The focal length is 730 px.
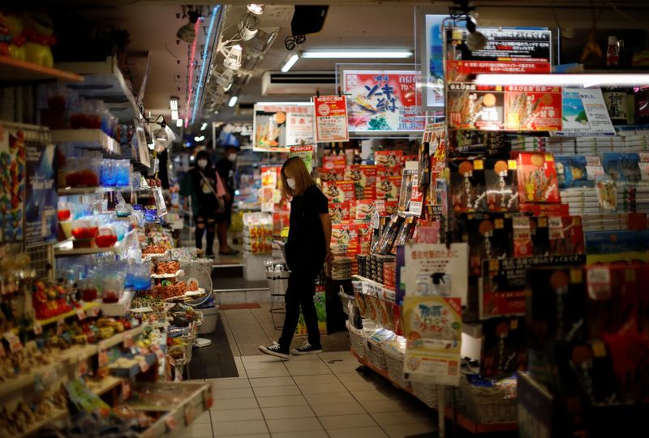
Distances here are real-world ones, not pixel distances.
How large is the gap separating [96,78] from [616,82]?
11.0ft

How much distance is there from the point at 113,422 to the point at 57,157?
171 centimetres

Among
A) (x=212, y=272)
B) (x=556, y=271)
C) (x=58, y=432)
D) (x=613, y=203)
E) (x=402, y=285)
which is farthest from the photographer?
(x=212, y=272)

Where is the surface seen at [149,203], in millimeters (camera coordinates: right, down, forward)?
(-2182, -197, 9172)

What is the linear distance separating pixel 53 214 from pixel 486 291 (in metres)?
2.67

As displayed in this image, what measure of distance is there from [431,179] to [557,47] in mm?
1726

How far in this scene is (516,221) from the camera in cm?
487

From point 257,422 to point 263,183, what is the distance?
290 inches

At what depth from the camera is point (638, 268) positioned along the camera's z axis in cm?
404

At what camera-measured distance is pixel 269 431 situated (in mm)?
5215

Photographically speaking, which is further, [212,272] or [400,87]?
[212,272]

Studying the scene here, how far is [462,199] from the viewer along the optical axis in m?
4.91

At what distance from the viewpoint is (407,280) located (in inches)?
185

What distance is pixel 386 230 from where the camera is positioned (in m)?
6.61

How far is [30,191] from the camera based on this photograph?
394 cm

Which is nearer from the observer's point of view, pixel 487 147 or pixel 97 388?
pixel 97 388

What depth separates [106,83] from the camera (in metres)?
4.91

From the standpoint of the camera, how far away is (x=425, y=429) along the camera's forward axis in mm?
5234

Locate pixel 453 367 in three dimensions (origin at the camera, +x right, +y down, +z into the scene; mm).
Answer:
(793, 907, 4500)

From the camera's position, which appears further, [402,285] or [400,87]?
[400,87]

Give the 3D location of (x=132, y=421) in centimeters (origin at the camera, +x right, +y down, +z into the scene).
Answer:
(-92, 98, 354)

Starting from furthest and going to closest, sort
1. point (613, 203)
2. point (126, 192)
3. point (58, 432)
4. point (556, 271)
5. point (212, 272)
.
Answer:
point (212, 272) → point (126, 192) → point (613, 203) → point (556, 271) → point (58, 432)

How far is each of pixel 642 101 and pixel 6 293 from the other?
5247mm
